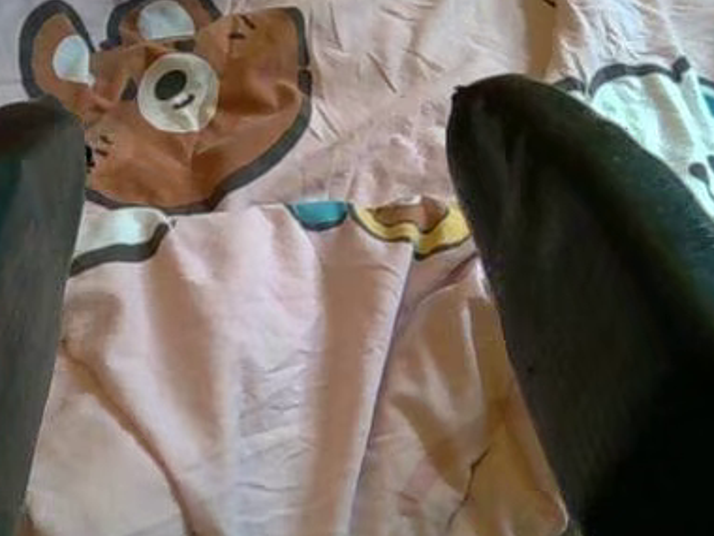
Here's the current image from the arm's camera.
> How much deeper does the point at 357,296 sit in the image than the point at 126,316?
5.1 centimetres
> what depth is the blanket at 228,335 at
32.1 centimetres
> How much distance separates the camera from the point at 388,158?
45.5 centimetres
